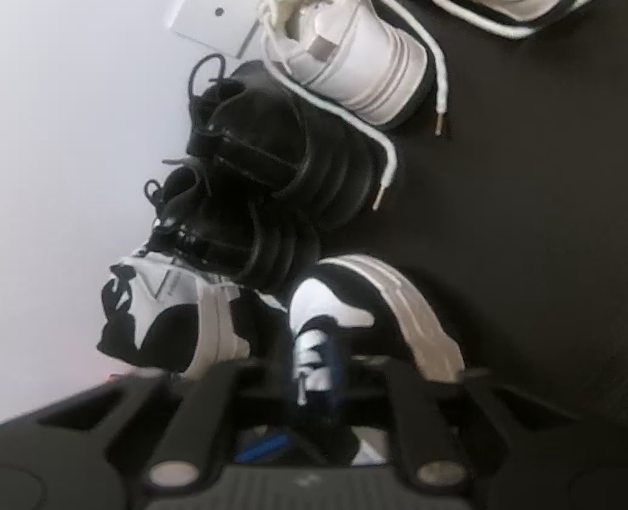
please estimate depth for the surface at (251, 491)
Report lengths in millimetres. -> 53
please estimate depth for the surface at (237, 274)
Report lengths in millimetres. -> 382
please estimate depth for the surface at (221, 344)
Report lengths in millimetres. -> 424
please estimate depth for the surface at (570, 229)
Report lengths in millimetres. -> 225
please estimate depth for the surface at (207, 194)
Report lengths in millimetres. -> 369
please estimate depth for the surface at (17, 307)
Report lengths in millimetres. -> 566
